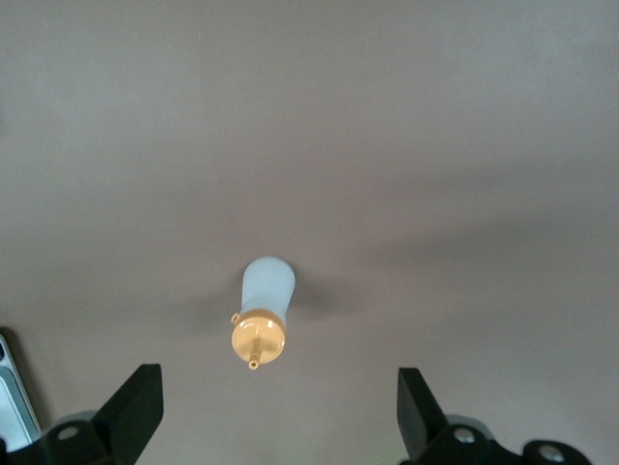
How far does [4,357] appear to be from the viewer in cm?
54.9

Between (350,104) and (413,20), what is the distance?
0.387 ft

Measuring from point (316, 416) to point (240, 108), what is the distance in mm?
460

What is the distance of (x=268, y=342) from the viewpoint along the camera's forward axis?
1.295ft

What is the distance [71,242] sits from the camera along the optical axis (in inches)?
20.78

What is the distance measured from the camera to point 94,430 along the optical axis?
113 millimetres

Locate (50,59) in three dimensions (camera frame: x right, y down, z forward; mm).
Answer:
(-305, -203, 466)

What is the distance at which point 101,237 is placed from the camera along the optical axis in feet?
1.73

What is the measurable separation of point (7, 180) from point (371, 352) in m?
0.54

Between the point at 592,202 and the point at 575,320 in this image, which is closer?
the point at 592,202

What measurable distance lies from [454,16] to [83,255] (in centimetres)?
55.5

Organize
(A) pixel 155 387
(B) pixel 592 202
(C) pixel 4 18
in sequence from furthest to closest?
1. (B) pixel 592 202
2. (C) pixel 4 18
3. (A) pixel 155 387

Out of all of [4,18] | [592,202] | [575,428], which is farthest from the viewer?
[575,428]

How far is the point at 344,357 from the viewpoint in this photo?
0.58m

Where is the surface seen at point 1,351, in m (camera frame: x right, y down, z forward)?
(-0.423, 0.163, 0.547)

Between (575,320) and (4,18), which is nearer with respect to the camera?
(4,18)

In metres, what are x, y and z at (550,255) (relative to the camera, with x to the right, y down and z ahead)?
(0.332, 0.032, 0.550)

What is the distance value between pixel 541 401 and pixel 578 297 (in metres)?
0.18

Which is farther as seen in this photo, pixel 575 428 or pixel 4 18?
pixel 575 428

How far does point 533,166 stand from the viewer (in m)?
0.52

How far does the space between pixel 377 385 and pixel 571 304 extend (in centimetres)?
30.3

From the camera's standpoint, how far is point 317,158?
0.51 m

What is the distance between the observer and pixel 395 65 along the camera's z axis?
47.8cm
